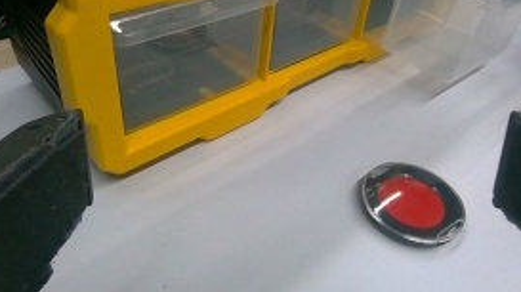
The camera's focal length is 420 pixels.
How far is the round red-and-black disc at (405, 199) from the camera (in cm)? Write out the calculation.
Physical size ≈ 6.3 cm
Opposite edges: (374, 167), (448, 242)
Size in pixels = √((448 − 374)² + (242 − 167)²) = 105 px
Depth = focal length × physical size ÷ size in pixels = 420 × 6.3 ÷ 105 = 25.2 cm
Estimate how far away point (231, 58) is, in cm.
29.2
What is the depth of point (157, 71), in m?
0.252
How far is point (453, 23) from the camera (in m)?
0.321
